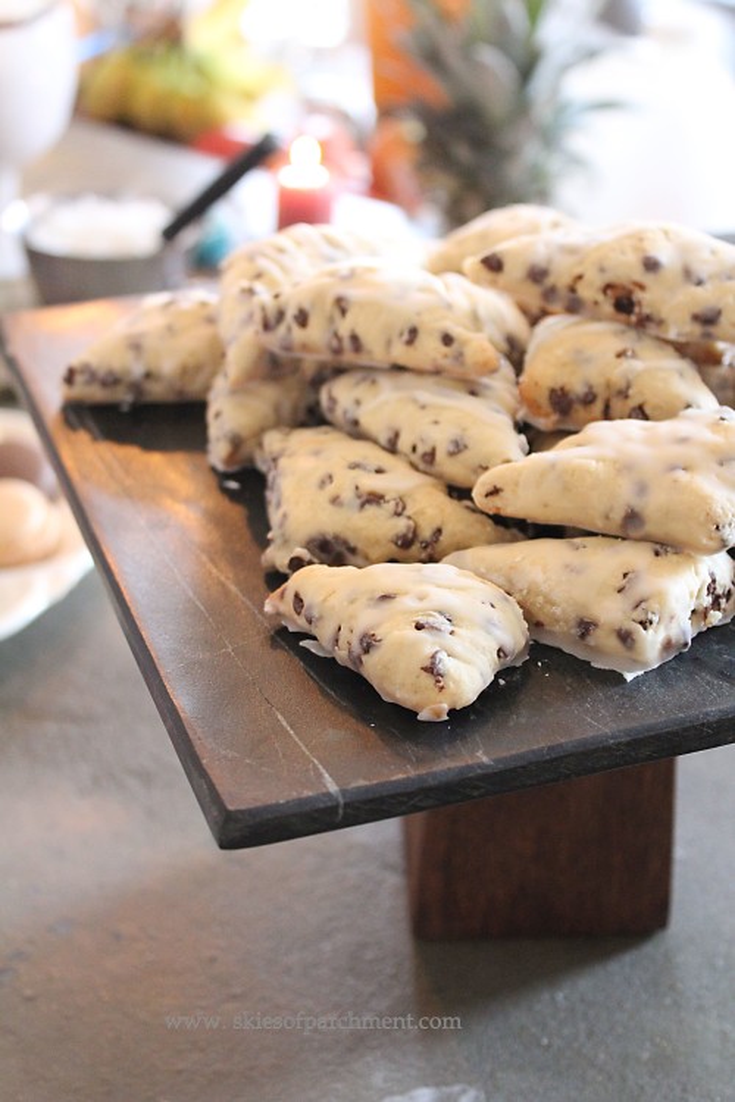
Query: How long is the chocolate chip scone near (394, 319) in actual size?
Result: 10.1 cm.
